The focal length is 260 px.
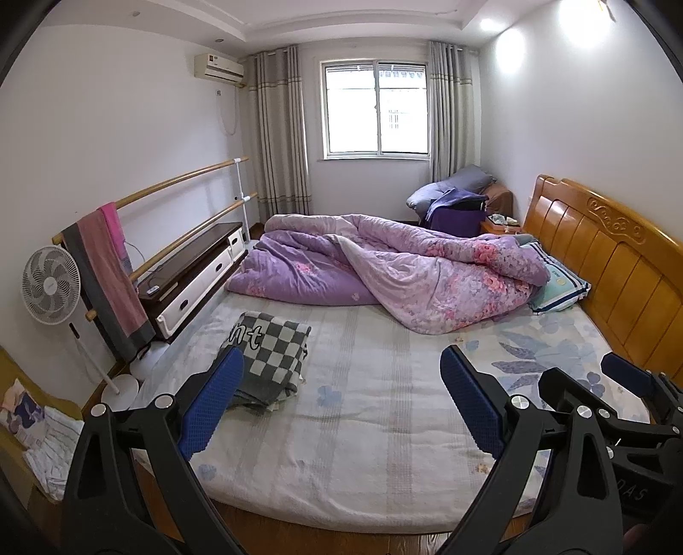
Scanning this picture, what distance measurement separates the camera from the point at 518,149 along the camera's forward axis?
1891mm

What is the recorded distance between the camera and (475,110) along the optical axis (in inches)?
103.04

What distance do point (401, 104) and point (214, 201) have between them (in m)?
2.67

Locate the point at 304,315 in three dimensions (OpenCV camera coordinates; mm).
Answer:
(-163, 179, 1138)

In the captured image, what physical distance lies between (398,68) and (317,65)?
41.47 inches

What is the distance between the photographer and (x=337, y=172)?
10.896 feet

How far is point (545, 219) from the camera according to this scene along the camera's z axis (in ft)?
4.62

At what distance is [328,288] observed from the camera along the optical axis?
4.054 ft

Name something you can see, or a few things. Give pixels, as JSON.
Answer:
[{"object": "pink towel", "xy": [111, 265]}]

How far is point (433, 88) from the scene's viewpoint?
2521 millimetres

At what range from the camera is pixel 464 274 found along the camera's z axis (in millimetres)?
1111

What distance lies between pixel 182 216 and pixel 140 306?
122.6 cm

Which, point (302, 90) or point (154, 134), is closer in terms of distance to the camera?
point (154, 134)

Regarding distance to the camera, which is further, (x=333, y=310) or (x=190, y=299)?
(x=190, y=299)

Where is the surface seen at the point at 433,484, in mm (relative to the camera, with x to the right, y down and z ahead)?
(238, 542, 484)

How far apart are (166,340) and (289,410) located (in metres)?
1.37

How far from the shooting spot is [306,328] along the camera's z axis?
0.86 m

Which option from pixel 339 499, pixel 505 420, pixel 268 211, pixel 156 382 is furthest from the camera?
pixel 268 211
